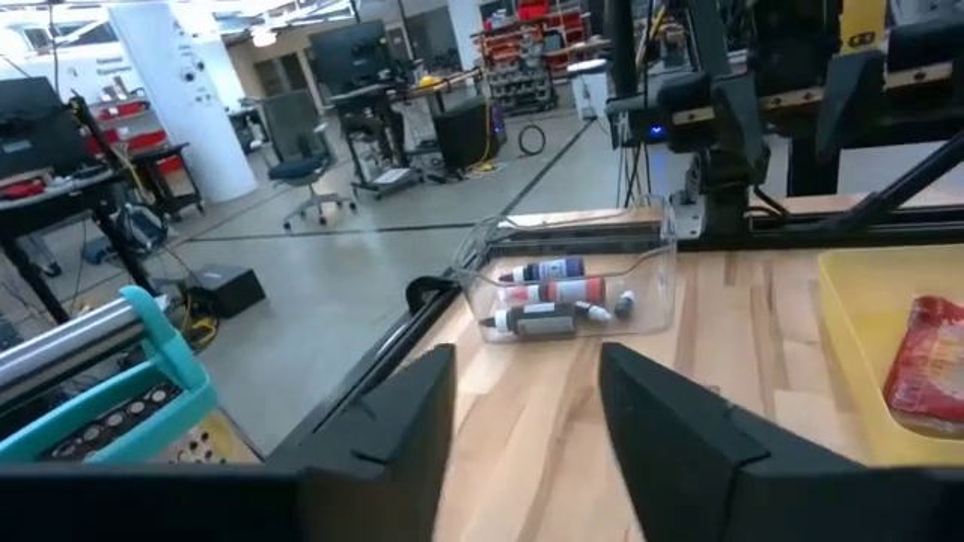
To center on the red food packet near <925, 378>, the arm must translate right.
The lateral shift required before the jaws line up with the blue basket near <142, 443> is 0.177 m to the left.
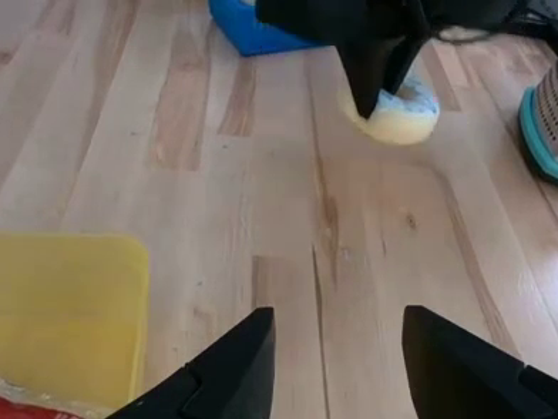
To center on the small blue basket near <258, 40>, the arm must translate left.
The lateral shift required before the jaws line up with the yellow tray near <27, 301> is 0.168 m to the left.
